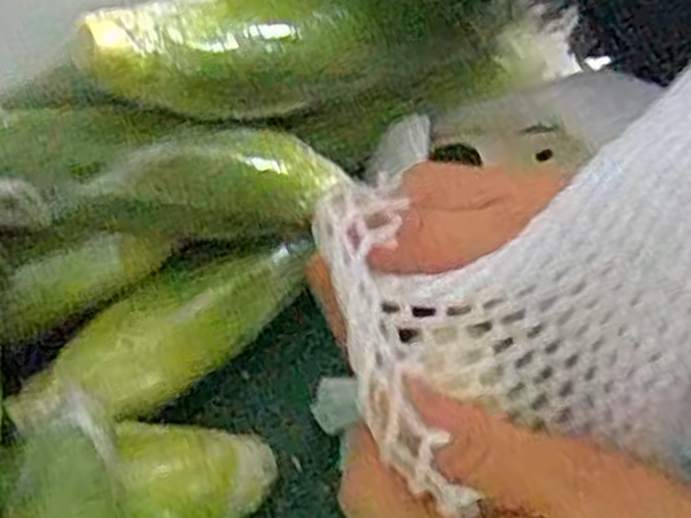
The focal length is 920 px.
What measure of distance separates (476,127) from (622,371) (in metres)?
0.282

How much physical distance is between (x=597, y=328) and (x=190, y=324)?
265 millimetres

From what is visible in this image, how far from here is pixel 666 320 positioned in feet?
0.770

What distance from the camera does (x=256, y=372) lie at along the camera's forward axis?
1.634 feet

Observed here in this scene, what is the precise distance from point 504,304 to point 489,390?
0.023m

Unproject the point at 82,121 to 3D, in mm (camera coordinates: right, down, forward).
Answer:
(-123, -64, 414)

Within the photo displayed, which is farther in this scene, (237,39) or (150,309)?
(150,309)

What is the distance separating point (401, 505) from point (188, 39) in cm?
22.8

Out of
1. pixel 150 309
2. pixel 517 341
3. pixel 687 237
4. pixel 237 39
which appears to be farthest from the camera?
pixel 150 309

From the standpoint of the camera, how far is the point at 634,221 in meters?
0.236

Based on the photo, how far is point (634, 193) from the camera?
0.236 metres

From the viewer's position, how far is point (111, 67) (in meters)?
0.381

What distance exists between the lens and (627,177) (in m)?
0.241

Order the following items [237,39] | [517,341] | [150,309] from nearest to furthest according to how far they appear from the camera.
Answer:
[517,341] → [237,39] → [150,309]

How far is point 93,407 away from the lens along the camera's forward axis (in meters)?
0.383

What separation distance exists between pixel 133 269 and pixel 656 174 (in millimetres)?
302

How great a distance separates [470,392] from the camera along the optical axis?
0.837 feet

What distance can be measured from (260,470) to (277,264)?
4.39 inches

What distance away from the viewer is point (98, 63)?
1.237 ft

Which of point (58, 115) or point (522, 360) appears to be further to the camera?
point (58, 115)

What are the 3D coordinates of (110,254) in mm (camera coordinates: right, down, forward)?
(-121, -2, 465)

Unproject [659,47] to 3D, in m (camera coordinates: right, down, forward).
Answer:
(0.145, -0.100, 0.443)

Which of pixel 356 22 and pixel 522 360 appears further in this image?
pixel 356 22
